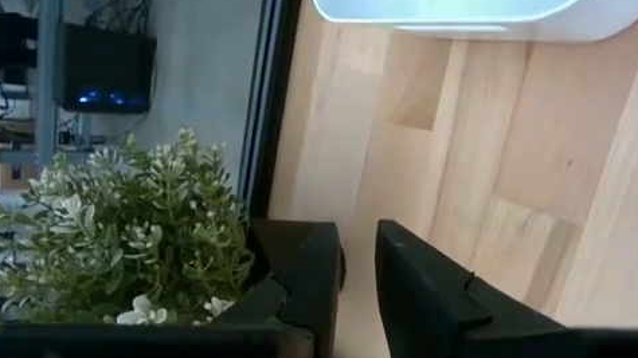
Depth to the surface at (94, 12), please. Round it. Approx. 9 feet.
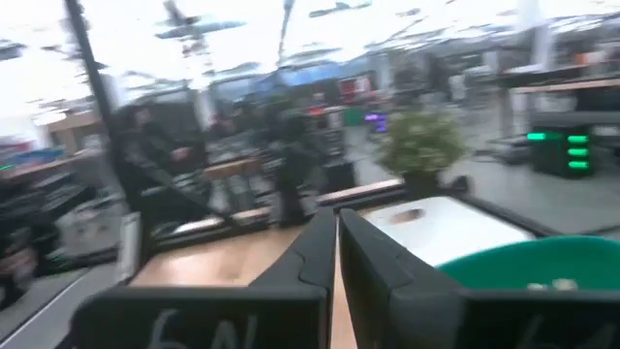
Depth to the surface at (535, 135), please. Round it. Approx. 10 feet.
